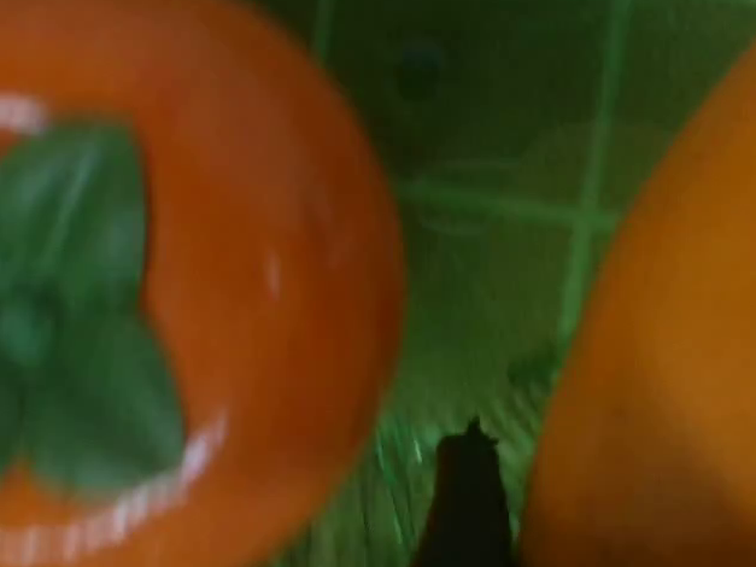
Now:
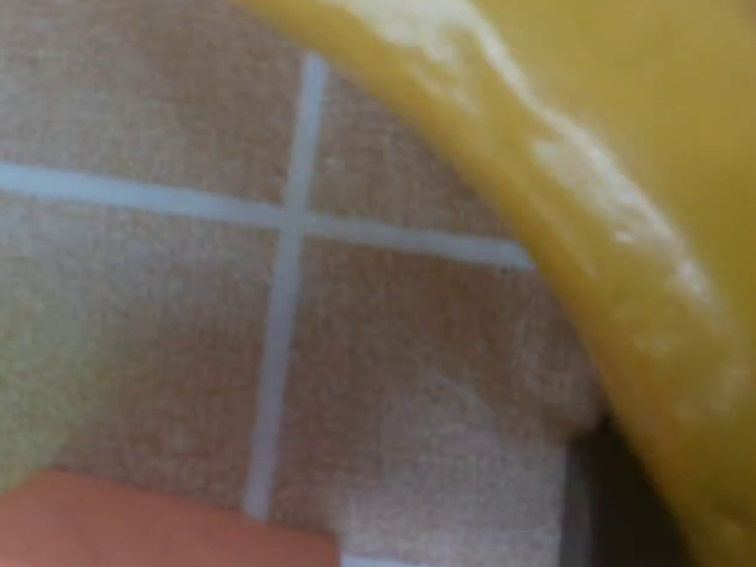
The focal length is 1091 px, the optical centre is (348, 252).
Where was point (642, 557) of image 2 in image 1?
on the gripper
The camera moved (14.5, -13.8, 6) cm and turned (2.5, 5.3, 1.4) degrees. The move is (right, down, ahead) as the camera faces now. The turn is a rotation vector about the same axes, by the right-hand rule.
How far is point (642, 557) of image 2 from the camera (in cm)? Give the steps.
Same point in image 1: it moves with the camera, so can't triangulate
Estimated depth: about 8.8 cm
